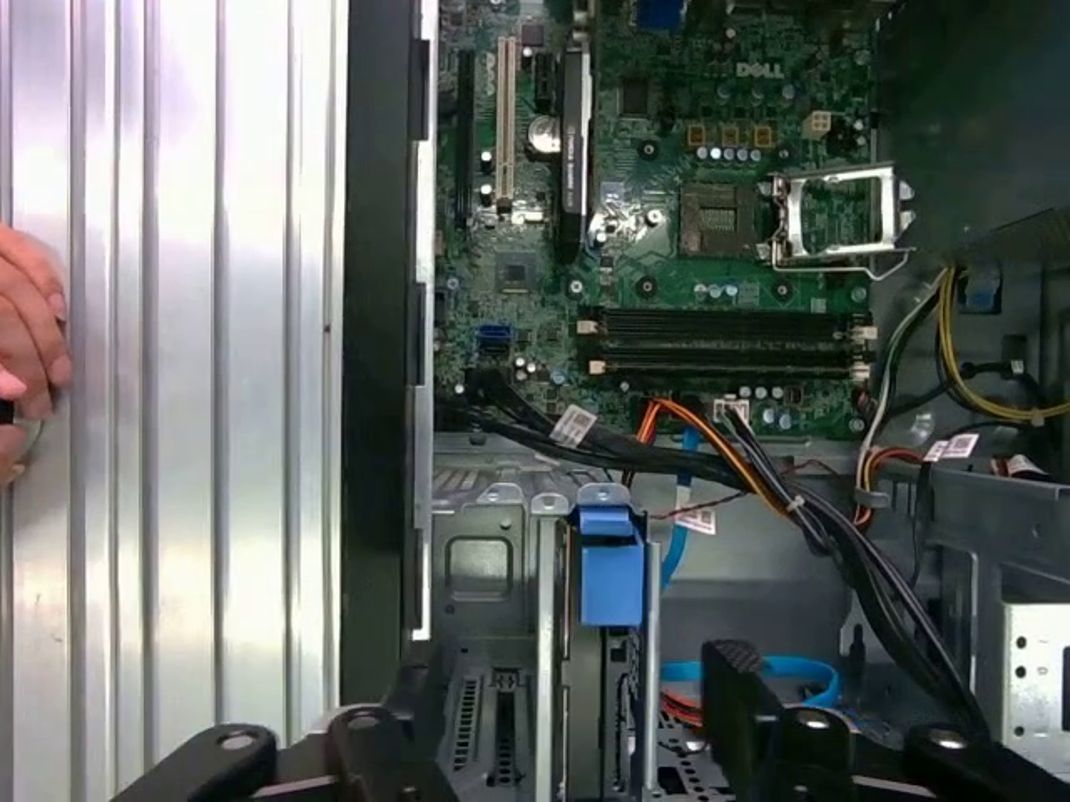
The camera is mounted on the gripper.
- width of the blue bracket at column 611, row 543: 2.1 cm
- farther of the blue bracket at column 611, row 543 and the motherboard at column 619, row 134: The motherboard
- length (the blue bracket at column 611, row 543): 4.0 cm
